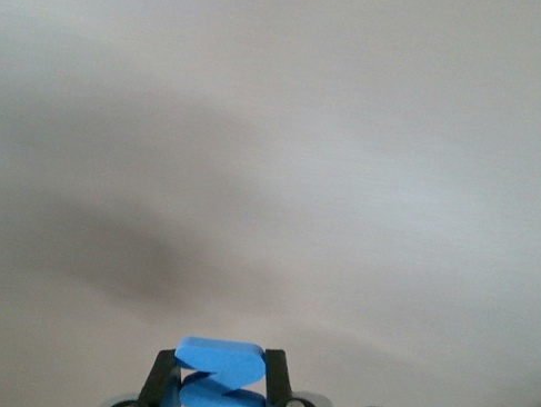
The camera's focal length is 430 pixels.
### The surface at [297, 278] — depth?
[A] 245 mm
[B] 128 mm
A

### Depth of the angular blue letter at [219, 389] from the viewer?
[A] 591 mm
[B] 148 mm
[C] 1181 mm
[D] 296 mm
B

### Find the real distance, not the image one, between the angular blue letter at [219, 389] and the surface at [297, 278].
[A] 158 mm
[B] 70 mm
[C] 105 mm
C

